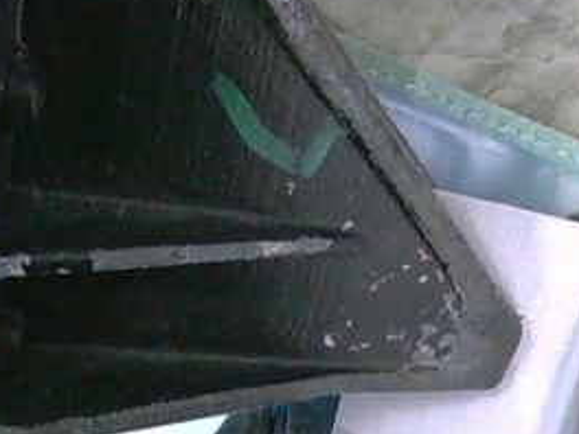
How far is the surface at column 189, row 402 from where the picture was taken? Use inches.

4.4 in.

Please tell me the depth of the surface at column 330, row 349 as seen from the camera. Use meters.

0.121 m.

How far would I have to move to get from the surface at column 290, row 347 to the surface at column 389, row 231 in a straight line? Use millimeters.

21 mm.

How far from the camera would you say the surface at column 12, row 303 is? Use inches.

4.0 in.

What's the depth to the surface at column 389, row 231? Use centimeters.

11.5 cm.

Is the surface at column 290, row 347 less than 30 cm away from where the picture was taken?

Yes.

